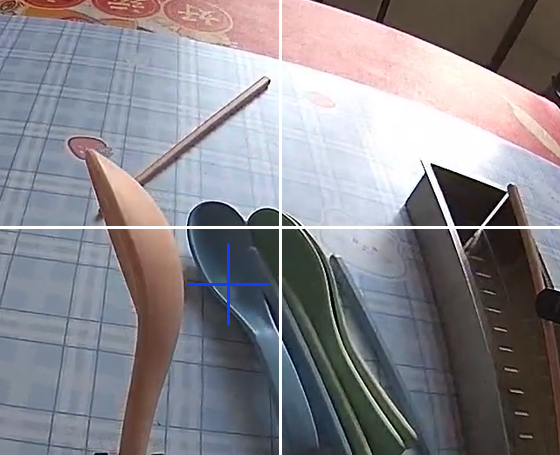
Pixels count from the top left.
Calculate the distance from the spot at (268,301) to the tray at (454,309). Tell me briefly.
12.8 centimeters

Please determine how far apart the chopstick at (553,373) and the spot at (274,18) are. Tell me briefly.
45.1 centimeters or so.

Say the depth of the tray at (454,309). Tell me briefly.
Looks like 32.4 centimeters.

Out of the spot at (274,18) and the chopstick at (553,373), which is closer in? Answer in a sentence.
The chopstick at (553,373) is closer to the camera.

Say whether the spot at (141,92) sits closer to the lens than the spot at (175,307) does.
No

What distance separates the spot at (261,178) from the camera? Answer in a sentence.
The depth is 36.5 centimeters.

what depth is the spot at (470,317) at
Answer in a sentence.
Its depth is about 30.4 centimeters.

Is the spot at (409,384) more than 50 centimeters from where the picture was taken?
No

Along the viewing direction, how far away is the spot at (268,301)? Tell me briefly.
27.4 centimeters, roughly.

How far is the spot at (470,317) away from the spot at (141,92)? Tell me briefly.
Roughly 27.6 centimeters in a straight line.

